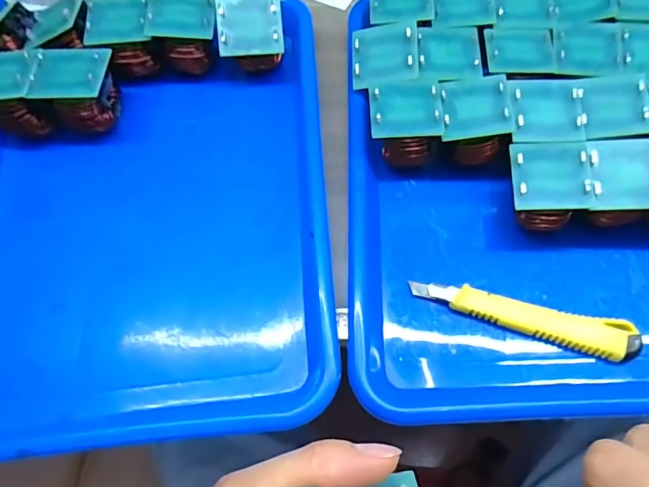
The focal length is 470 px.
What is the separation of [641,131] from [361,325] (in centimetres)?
21.7

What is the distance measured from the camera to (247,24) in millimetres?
360

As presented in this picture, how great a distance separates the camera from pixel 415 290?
29.1 cm

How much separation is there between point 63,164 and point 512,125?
32.1cm

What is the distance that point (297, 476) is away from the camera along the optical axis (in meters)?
0.112

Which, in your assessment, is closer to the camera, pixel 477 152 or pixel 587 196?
pixel 587 196

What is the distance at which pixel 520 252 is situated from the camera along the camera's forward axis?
0.972 feet

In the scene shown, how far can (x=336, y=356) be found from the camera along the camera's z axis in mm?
260

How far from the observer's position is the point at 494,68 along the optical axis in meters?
0.315

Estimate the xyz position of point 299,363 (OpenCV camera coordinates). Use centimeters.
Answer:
(-1.4, 7.1, 28.2)

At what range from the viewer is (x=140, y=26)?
357 millimetres

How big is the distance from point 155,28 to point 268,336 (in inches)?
9.27

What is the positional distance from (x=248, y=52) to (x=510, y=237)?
234 mm

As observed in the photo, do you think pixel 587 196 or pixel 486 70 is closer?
pixel 587 196

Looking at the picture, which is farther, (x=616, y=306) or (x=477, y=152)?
(x=477, y=152)

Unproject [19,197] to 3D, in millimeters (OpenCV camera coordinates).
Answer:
(-210, -32, 357)

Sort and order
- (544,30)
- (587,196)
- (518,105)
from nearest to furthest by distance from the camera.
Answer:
(587,196)
(518,105)
(544,30)

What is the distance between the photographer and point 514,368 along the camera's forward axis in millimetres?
266

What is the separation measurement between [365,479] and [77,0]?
394 mm

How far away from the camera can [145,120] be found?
39.0cm

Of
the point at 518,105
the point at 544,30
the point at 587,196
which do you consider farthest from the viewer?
the point at 544,30

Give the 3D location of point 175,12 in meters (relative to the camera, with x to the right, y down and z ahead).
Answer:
(-0.107, -0.168, 0.360)

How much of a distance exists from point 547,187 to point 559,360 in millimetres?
103
